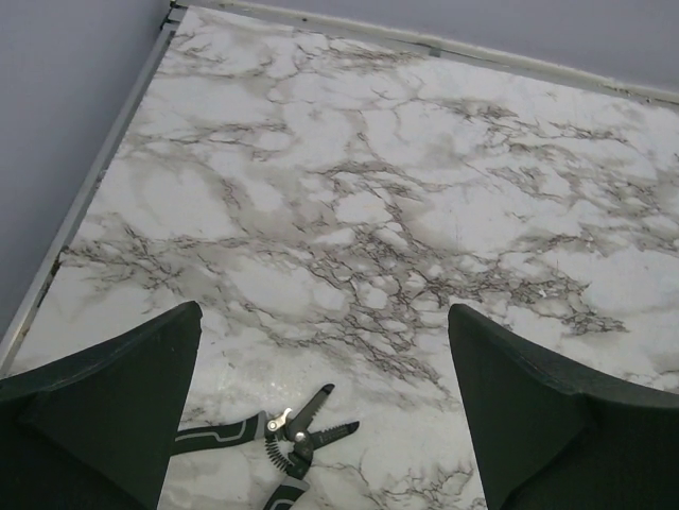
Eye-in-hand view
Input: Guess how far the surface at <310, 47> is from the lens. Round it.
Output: Approximately 52 centimeters
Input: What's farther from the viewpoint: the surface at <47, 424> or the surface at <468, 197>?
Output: The surface at <468, 197>
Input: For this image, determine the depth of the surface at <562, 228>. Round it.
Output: Approximately 45 centimeters
